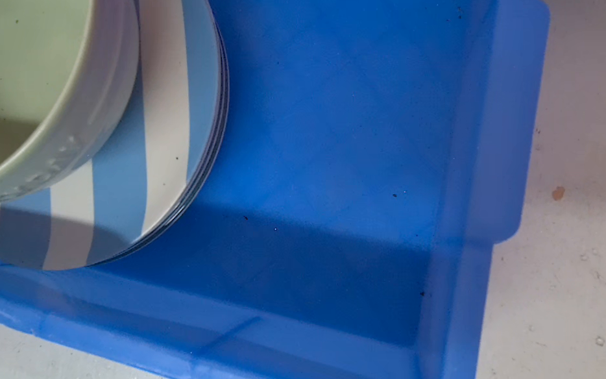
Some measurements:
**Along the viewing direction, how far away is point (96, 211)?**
25.8 centimeters from the camera.

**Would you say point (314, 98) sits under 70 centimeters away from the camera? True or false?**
True

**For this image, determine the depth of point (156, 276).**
28.7 centimeters from the camera.

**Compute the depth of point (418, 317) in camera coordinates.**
It's roughly 25.0 centimeters from the lens.

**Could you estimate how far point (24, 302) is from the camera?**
I'd say 20.5 centimeters.

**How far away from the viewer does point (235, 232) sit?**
The depth is 28.0 centimeters.

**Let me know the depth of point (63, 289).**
Estimated at 23.4 centimeters.

